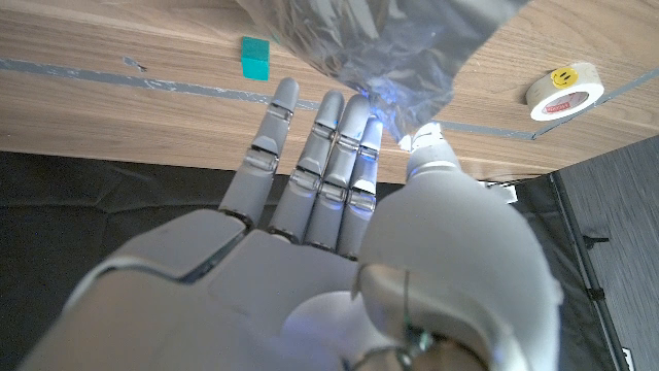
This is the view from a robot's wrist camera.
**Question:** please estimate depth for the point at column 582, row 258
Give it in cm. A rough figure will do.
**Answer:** 60 cm.

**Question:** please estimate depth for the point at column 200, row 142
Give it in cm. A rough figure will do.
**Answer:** 42 cm.

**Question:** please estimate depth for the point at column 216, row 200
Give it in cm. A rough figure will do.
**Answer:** 50 cm.

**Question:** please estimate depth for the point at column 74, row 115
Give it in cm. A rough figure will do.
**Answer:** 35 cm.

